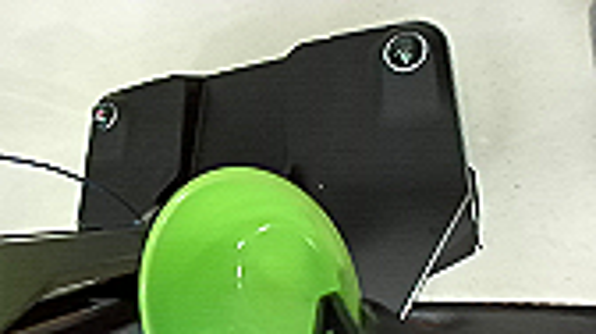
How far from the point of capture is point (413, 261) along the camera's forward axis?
371 mm

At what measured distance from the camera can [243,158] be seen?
1.706ft

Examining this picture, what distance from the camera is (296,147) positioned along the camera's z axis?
44.9cm

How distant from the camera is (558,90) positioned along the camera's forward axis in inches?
23.83

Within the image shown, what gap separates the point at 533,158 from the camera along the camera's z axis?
60.9cm

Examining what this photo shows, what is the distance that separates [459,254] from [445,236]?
83 mm

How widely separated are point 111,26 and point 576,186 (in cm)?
128.2

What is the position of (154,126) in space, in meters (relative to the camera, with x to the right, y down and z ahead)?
(-0.253, -0.072, 0.568)

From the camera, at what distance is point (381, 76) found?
429 mm

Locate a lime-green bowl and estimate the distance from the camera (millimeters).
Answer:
(250, 257), 190 millimeters

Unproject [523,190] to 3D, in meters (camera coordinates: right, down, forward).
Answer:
(0.430, 0.044, 0.609)

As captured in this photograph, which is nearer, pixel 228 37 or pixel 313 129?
pixel 313 129

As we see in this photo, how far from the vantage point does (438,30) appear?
0.419 m

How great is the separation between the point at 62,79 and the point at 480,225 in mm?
1311

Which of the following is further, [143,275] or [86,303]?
[86,303]

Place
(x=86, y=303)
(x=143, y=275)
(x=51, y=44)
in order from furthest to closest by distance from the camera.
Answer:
(x=51, y=44) > (x=86, y=303) > (x=143, y=275)

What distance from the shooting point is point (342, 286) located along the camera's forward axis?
0.157 m

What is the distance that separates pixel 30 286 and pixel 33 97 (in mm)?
1289
